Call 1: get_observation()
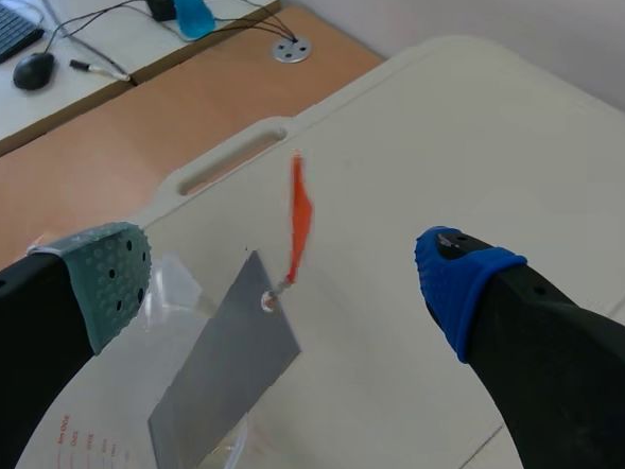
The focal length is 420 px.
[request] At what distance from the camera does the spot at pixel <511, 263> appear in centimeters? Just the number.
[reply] 9.0
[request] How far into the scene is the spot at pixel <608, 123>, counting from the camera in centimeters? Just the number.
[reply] 33.1
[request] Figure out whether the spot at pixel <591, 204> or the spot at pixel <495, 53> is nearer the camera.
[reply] spot at pixel <591, 204>
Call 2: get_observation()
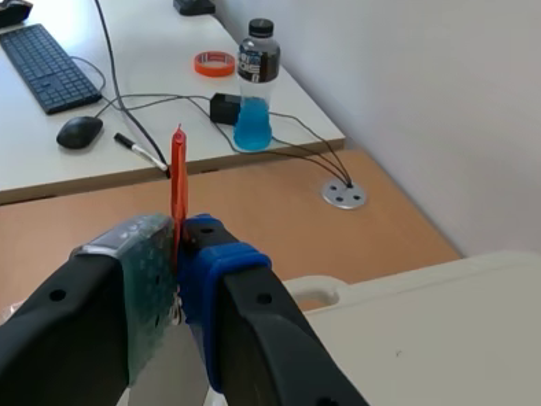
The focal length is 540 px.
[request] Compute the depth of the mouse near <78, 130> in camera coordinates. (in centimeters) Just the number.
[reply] 92.6
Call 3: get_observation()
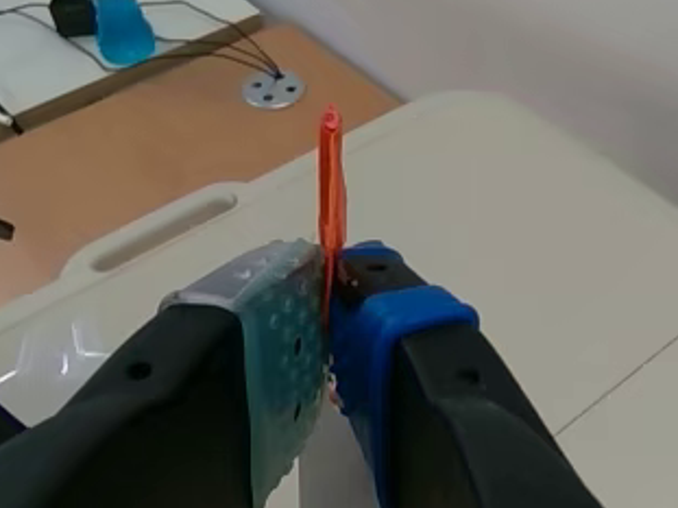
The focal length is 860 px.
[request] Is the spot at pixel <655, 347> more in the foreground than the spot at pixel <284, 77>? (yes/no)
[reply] yes
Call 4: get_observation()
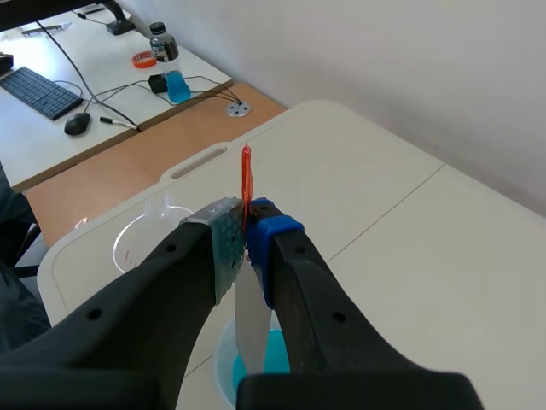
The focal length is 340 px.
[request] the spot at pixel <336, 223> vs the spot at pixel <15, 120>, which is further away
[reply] spot at pixel <15, 120>
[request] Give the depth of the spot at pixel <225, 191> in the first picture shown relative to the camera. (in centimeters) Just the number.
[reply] 33.0
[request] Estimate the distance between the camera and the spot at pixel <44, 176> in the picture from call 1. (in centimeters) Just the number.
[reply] 65.4
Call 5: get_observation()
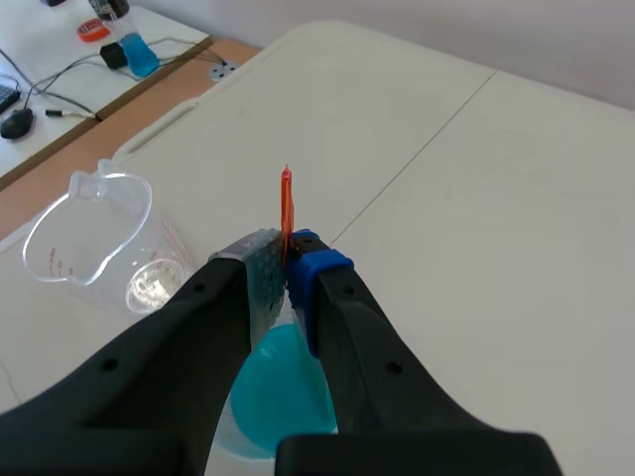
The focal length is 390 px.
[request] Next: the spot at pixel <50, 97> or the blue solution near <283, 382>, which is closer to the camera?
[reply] blue solution near <283, 382>
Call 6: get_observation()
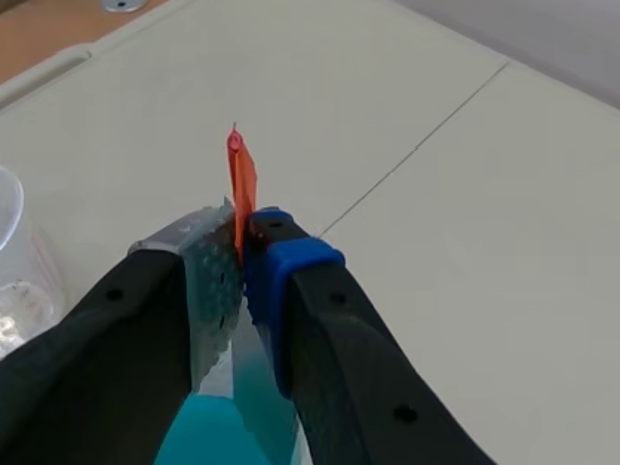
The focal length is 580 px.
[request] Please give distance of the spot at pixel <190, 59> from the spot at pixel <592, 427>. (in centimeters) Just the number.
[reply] 38.1
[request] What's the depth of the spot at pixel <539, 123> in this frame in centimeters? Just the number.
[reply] 42.4
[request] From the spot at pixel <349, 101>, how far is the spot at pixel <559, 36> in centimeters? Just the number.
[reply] 27.0
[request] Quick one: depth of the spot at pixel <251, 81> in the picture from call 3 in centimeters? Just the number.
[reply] 104.6
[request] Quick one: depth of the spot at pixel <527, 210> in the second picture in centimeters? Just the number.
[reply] 70.0
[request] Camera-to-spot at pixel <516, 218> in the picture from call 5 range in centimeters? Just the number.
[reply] 31.9
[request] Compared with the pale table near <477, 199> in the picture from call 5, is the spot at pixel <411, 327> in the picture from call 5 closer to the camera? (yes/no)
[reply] yes
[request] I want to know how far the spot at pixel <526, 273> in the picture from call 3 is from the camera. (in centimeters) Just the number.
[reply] 52.3
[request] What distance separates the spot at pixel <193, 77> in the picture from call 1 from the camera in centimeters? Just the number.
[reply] 74.6
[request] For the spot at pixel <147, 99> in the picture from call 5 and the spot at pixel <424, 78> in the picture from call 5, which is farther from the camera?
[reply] spot at pixel <147, 99> in the picture from call 5
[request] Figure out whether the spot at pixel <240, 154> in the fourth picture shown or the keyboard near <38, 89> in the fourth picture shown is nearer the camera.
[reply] spot at pixel <240, 154> in the fourth picture shown
